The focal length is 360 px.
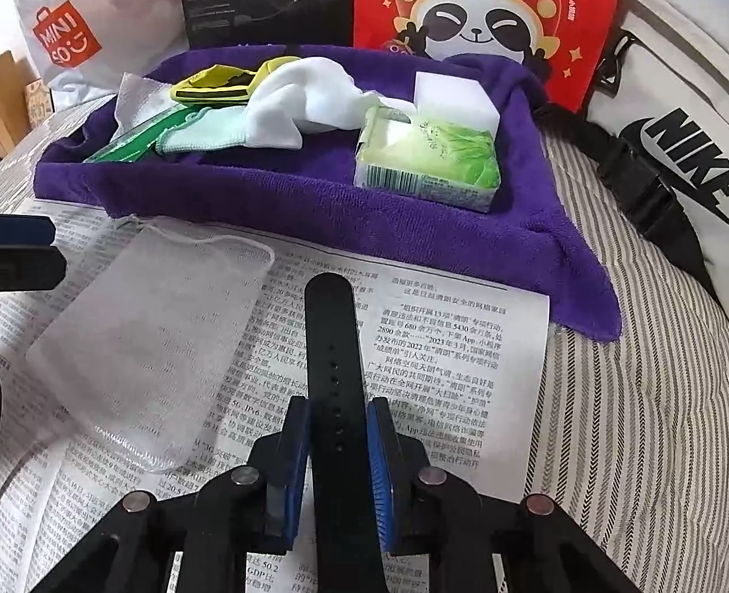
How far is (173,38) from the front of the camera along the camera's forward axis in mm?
300

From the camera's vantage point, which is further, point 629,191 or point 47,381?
point 629,191

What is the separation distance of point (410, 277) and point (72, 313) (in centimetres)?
16.9

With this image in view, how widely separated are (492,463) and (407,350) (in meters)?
0.054

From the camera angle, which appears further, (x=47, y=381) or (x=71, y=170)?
(x=71, y=170)

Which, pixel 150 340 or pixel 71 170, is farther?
pixel 71 170

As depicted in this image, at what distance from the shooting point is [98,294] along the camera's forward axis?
14.2 centimetres

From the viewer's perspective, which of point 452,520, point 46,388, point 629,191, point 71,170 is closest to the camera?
point 452,520

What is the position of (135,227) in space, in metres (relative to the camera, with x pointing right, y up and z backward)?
(-0.129, 0.041, -0.167)

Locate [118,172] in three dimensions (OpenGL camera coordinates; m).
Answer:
(-0.131, 0.070, -0.149)

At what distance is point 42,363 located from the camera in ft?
0.384

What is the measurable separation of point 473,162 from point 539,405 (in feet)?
0.388

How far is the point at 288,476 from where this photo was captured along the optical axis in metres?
0.075

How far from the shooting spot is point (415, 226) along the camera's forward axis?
137 mm

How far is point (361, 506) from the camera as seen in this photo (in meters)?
0.100

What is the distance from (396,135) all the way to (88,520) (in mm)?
224

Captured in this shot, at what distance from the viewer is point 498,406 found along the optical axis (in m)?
0.123

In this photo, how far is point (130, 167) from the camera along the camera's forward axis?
0.484ft

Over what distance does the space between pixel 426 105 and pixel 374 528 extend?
0.218 metres

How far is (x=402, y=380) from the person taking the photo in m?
0.127

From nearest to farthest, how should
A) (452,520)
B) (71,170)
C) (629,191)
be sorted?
(452,520) → (71,170) → (629,191)

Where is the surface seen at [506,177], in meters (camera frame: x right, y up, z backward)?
(0.084, 0.070, -0.188)

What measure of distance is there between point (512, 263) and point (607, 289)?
2.02 inches
